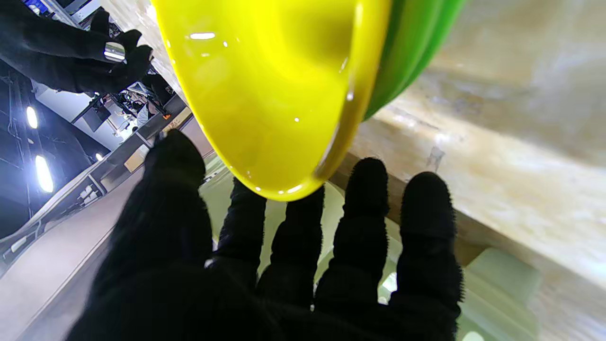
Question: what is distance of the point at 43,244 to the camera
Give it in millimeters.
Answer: approximately 904 millimeters

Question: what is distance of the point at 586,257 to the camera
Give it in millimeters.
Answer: approximately 154 millimeters

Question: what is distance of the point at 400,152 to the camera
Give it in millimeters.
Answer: approximately 216 millimeters

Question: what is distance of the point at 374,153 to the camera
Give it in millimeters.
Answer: approximately 248 millimeters

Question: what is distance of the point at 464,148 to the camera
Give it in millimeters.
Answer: approximately 161 millimeters

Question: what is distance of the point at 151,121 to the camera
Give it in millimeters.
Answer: approximately 1041 millimeters

